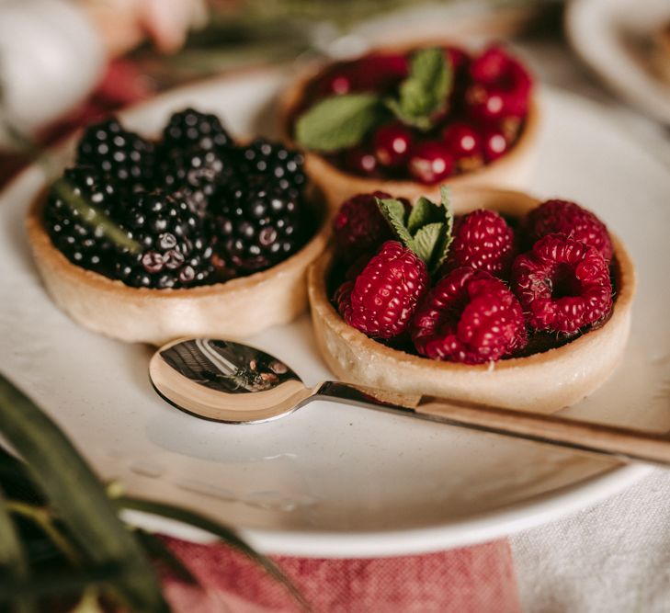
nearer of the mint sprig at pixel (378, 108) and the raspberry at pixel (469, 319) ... the raspberry
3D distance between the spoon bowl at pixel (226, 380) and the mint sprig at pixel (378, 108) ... 113 millimetres
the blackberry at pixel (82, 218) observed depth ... 294 millimetres
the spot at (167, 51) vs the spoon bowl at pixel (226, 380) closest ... the spoon bowl at pixel (226, 380)
